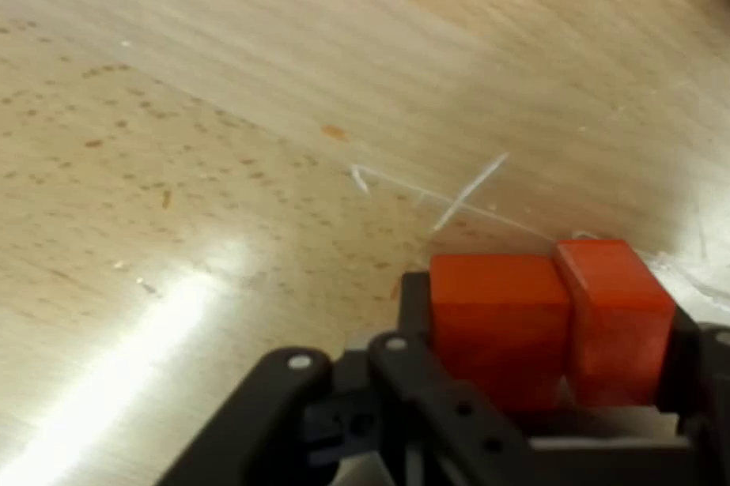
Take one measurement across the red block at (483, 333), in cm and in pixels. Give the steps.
True size ≈ 3.2 cm
Edge pixels: (433, 333), (567, 333)
Size in the image = 567 - 433 = 134 px
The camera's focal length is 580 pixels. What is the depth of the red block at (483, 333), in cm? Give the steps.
Distance from the camera = focal length × true size / size in the image = 580 × 3.2 / 134 = 13.9 cm
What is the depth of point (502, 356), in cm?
13.8
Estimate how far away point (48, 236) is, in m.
0.165
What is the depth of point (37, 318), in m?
0.178
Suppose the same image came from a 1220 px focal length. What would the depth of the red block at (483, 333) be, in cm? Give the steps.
Distance from the camera = focal length × true size / size in the image = 1220 × 3.2 / 134 = 29.1 cm
